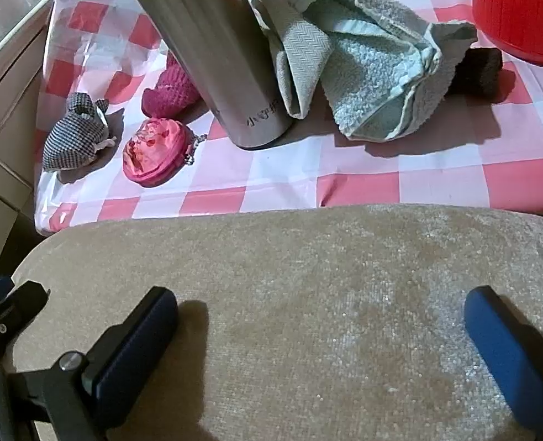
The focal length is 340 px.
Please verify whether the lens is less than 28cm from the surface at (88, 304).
yes

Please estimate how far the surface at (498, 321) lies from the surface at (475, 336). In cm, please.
about 1.4cm

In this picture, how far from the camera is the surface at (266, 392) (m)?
about 0.095m

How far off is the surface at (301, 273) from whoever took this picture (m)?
about 0.138m

